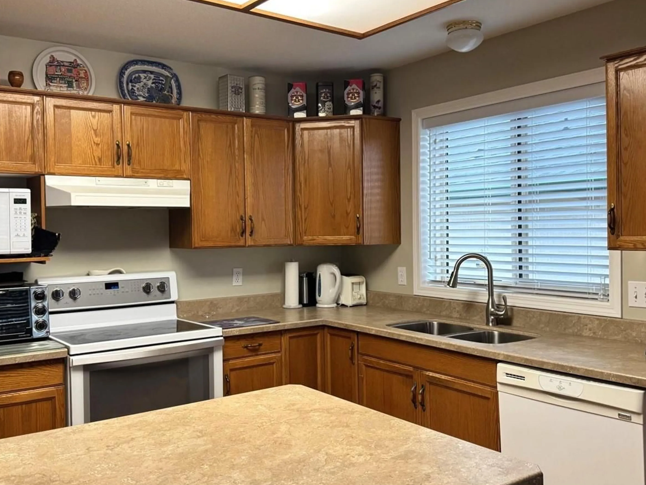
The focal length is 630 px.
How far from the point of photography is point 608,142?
263cm

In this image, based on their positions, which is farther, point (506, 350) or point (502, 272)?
point (502, 272)

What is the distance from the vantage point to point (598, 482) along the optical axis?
2.34 m

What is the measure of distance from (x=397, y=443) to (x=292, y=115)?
2824 millimetres

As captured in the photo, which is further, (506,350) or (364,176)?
(364,176)

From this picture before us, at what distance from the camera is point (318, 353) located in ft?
12.2

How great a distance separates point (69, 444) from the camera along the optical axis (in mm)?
1523

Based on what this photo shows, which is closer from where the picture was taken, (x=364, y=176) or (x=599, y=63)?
(x=599, y=63)

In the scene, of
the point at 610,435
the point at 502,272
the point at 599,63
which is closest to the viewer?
the point at 610,435

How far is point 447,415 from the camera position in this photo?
2989 mm

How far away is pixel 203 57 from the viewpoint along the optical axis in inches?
145

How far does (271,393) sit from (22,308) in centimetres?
160

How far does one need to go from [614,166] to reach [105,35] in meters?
2.53

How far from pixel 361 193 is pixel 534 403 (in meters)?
1.78

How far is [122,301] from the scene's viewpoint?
344 cm

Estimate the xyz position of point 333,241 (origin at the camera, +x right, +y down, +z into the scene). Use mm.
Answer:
(65, -6, 3966)

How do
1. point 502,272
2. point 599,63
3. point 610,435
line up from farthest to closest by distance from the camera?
point 502,272 → point 599,63 → point 610,435

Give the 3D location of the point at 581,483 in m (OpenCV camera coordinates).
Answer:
(0.97, 0.90, 2.39)

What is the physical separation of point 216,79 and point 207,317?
4.91 feet

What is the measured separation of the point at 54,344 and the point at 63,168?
876 mm

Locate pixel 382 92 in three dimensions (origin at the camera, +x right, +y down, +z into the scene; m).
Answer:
(0.38, -0.97, 4.07)

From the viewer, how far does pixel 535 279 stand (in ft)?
11.1

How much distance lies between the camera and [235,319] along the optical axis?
376 cm
